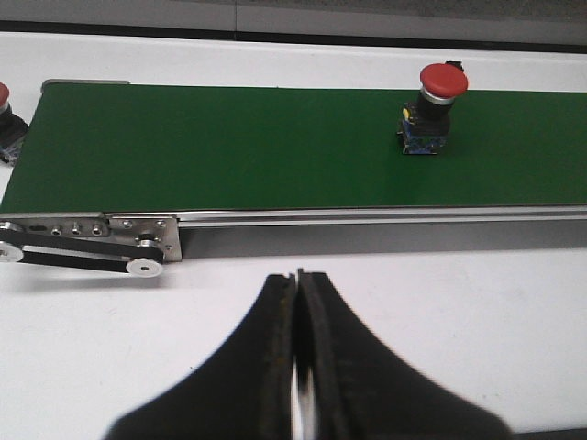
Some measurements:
Depth-wise, which is further back, the spot at (217, 68) or the spot at (195, 403)?
spot at (217, 68)
Along the viewing direction, how far away is the spot at (393, 127) (inches)? Roughly is fine. Just the number.
17
How far is the spot at (141, 113) from where the picture was taken (inches)? Roughly is fine. Just the number.
16
Give me the depth of the spot at (141, 419). Measure in inches. Roughly is fine. Just the number.
2
